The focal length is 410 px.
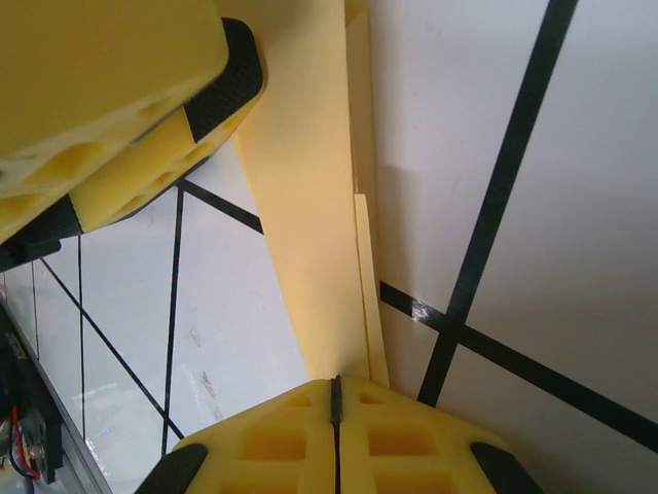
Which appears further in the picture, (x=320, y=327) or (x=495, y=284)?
(x=320, y=327)

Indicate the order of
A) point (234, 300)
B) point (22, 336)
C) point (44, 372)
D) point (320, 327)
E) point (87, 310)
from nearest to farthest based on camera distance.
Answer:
1. point (320, 327)
2. point (234, 300)
3. point (87, 310)
4. point (44, 372)
5. point (22, 336)

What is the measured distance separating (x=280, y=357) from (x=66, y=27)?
3.44 inches

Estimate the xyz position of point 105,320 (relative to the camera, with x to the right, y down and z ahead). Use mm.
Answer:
(-113, 35, 204)

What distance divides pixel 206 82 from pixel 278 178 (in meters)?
0.04

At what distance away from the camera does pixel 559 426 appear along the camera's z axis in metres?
0.07

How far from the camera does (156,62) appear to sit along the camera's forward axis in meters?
0.05

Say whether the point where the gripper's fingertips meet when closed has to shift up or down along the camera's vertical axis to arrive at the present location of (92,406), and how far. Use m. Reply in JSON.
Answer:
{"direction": "down", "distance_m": 0.058}

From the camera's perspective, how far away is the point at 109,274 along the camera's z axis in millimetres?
191

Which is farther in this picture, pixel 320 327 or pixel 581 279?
pixel 320 327

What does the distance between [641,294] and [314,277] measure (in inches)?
2.43

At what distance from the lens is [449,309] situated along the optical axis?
0.08m

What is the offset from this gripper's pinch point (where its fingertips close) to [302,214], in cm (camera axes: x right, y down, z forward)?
(-0.8, -4.3, 0.2)

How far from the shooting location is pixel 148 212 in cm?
15.4

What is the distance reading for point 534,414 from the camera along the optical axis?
6.8cm

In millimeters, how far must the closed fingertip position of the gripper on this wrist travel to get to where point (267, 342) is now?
31

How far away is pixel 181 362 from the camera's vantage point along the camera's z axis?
15.3cm

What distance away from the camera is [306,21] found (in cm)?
8.0

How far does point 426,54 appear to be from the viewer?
0.07 meters

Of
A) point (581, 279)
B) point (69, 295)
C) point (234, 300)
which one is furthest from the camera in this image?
point (69, 295)

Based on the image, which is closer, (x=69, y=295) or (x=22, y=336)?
(x=69, y=295)

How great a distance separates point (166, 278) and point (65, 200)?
57mm

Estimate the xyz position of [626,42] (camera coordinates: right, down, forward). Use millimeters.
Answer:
(39, -28, 53)

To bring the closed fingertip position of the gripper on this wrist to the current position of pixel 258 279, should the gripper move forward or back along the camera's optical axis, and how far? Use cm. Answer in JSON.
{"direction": "forward", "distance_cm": 2.1}

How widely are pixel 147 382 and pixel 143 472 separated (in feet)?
0.18

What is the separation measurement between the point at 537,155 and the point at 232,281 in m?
0.09

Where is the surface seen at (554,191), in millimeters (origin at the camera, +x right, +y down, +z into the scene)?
(34, -9, 61)
